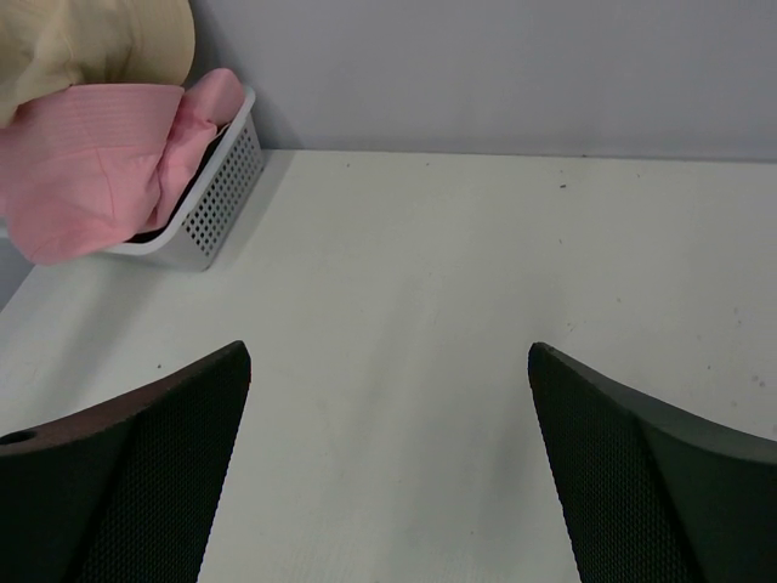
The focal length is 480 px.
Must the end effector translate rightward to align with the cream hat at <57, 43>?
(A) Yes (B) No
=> B
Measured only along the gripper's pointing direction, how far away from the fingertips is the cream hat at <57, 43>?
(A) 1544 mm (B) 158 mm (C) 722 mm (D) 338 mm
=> D
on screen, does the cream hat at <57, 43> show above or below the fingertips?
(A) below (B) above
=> B
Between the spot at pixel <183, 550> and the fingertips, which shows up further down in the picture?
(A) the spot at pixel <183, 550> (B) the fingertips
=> A
